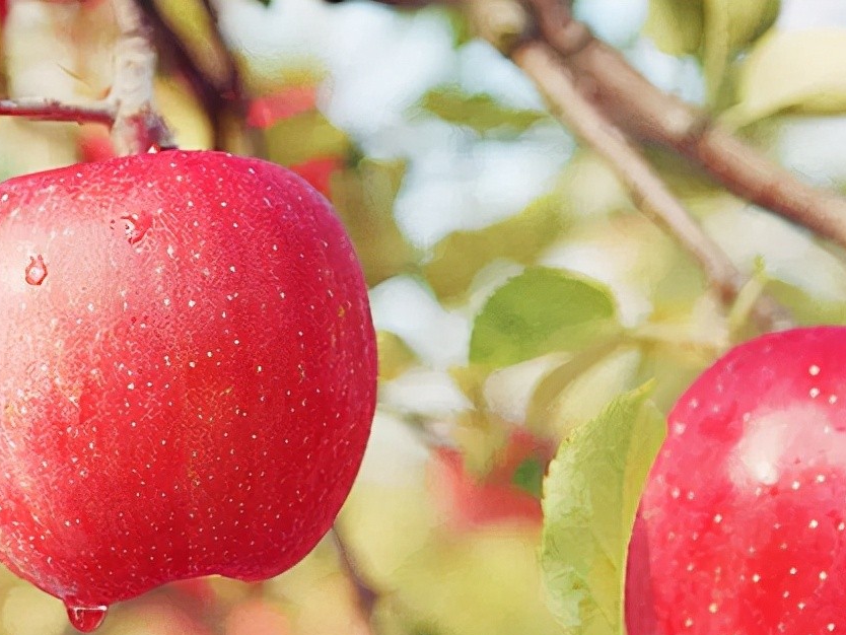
Prompt: What's the depth of the thin twig near (640, 180) in this frame?
Response: Roughly 441 millimeters

Prompt: Determine whether pixel (487, 438) or the ripe red apple near (146, 372) is closer to the camera.
Response: The ripe red apple near (146, 372)

Prompt: What depth would a depth sensor at the camera report for pixel (700, 434)?
Response: Roughly 383 millimeters

Prompt: The ripe red apple near (146, 372) to the thin twig near (640, 180), how far?
Response: Roughly 159 millimeters

Prompt: What's the depth of pixel (242, 412) in this frame?
Response: Roughly 336 millimeters

Prompt: Please verify whether the lens is less than 210 millimeters from pixel (839, 575).
Response: No

Prompt: I need the actual distance from pixel (700, 434) to pixel (839, 575), not the on-screen one.
Response: Roughly 41 millimeters

